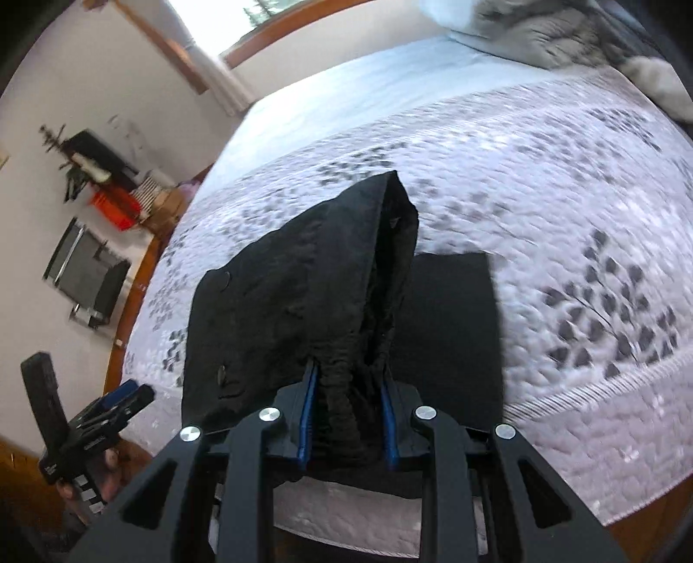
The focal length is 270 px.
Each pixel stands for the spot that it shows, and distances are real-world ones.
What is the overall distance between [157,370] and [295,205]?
0.416 meters

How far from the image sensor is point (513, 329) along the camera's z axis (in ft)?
0.647

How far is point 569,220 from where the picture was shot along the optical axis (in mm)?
203

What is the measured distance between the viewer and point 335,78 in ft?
2.767

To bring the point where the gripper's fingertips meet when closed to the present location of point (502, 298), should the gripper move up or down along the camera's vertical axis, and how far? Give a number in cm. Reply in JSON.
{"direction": "up", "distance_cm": 3.5}

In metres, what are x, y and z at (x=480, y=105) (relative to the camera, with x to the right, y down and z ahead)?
(0.251, -0.354, 0.358)

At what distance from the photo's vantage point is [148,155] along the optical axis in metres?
1.383

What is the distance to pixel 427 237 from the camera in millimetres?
280

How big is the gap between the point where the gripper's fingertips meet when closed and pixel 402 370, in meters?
0.104

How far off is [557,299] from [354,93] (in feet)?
2.508

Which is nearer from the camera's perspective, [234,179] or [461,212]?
[461,212]

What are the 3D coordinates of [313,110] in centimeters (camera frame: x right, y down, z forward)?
(-9.9, -58.2, 69.2)

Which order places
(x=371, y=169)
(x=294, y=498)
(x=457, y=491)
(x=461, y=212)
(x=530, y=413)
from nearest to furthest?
(x=457, y=491), (x=530, y=413), (x=294, y=498), (x=461, y=212), (x=371, y=169)

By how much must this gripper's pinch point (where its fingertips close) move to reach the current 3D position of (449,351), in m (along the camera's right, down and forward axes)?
(0.086, 0.009, 0.081)

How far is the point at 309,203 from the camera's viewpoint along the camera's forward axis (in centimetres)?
41.4

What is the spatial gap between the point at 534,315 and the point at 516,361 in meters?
0.043

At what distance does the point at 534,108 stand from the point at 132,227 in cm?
195.7

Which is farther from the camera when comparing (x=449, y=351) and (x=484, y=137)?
(x=484, y=137)

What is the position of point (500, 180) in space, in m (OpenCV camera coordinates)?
(0.190, -0.141, 0.266)

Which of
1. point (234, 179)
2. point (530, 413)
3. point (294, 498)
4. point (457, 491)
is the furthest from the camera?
point (234, 179)

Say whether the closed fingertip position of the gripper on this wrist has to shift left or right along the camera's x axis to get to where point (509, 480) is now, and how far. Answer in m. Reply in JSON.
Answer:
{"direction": "right", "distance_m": 0.039}

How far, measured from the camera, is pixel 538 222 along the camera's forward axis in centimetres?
22.0

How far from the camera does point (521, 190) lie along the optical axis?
24.6 cm

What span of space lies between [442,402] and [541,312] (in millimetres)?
117

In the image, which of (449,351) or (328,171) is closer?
(449,351)

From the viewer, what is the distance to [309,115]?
67.2 cm

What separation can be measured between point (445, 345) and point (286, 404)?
6.53 inches
